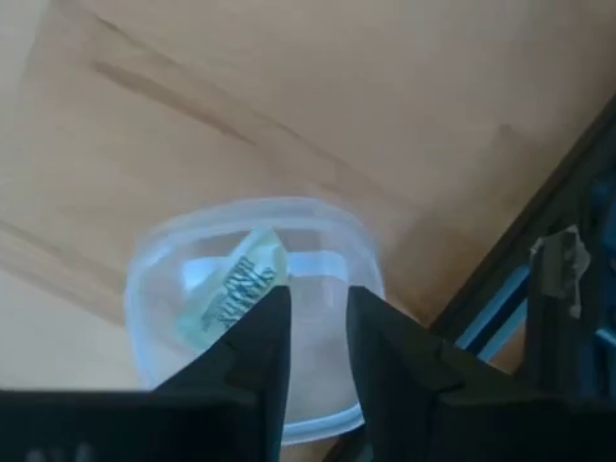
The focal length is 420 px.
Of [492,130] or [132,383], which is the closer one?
[492,130]

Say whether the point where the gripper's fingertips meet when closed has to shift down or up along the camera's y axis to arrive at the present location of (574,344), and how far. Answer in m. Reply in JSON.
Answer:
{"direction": "down", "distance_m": 0.018}

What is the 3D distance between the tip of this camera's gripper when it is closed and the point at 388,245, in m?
0.091

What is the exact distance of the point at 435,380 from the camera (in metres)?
0.064

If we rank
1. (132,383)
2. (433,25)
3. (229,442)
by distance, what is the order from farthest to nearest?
(132,383), (433,25), (229,442)

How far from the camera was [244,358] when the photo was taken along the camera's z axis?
6.2 centimetres

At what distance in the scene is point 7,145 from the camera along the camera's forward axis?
0.171 m

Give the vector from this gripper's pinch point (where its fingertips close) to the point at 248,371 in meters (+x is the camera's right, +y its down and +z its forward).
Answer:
(-0.012, 0.002, -0.050)

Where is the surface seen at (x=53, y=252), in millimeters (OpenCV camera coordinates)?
(-122, 10, 192)

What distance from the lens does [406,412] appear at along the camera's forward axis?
74mm

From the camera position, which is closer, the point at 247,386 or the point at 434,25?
the point at 247,386

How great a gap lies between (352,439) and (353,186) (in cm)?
14.0

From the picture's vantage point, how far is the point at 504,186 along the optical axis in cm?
18.5

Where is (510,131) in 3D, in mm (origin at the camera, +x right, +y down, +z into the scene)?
(83, -41, 176)

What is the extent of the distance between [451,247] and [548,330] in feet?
0.188

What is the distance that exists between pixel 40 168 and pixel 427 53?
0.170 metres

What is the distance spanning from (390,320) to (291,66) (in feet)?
0.387

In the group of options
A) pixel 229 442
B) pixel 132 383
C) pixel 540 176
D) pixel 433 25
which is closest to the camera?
pixel 229 442

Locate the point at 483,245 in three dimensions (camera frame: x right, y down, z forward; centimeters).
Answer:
(7.9, 0.7, 19.4)

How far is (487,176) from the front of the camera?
183 mm

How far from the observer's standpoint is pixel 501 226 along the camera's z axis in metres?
0.191

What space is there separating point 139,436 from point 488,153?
0.585ft

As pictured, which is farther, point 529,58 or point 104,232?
point 104,232

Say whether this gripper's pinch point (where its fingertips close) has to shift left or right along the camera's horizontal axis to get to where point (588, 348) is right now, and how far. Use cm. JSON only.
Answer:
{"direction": "right", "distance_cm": 8.5}

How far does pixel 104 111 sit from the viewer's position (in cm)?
16.8

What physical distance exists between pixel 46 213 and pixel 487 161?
0.647 ft

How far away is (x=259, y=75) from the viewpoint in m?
0.165
